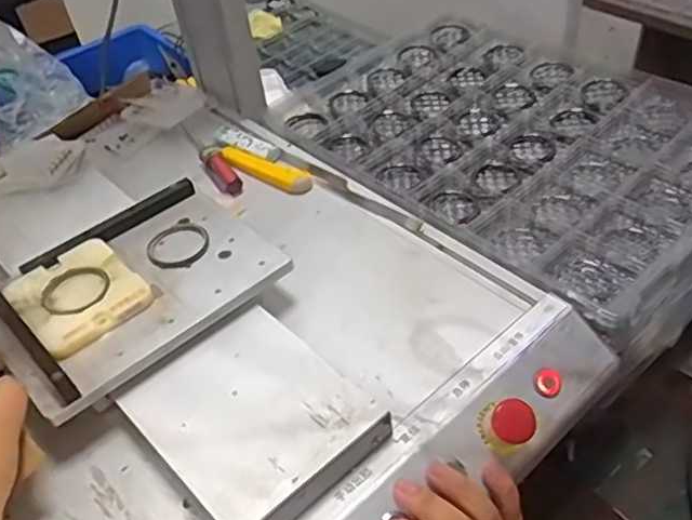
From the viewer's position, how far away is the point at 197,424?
17.27 inches

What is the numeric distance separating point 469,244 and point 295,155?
217mm

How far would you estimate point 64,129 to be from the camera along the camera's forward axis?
73.7 cm

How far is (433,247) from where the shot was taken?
1.868ft

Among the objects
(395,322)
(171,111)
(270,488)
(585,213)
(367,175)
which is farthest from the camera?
(171,111)

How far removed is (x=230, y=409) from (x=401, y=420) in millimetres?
112

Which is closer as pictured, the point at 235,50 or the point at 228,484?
the point at 228,484

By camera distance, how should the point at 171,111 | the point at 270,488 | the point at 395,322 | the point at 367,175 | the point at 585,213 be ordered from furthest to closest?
the point at 171,111
the point at 367,175
the point at 585,213
the point at 395,322
the point at 270,488

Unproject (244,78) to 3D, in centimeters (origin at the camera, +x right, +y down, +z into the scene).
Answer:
(-10.6, -19.1, 73.3)

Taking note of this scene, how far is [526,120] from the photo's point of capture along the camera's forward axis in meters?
0.69

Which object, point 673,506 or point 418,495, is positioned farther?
point 673,506

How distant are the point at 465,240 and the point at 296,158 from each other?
207mm

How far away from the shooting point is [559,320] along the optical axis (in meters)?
0.49

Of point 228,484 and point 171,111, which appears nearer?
point 228,484

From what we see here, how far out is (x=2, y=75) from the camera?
0.95 m

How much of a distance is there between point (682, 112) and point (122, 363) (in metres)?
0.56

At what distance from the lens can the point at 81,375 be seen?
452mm

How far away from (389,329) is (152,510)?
0.20 meters

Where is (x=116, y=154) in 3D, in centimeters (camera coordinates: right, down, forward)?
(-24.2, -11.1, 73.8)

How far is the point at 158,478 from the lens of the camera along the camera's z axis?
0.43 meters

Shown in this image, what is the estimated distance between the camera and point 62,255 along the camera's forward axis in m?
0.54

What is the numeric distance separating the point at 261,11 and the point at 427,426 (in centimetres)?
100.4

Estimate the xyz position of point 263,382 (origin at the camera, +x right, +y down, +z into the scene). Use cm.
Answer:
(-5.5, 8.1, 45.4)
